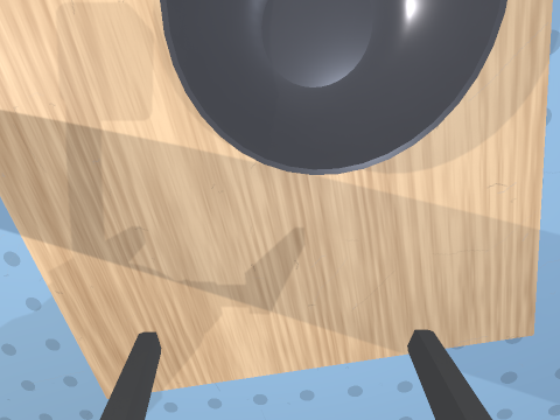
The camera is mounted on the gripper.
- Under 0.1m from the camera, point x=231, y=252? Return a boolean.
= False
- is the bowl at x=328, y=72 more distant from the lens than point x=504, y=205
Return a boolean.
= False
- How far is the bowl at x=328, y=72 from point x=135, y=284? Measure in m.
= 0.209
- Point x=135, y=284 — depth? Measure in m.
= 0.237
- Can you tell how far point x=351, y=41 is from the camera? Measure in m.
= 0.183
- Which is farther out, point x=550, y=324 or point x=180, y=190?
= point x=550, y=324
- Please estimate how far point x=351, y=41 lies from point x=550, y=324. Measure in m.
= 0.266
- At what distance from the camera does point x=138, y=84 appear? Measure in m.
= 0.189
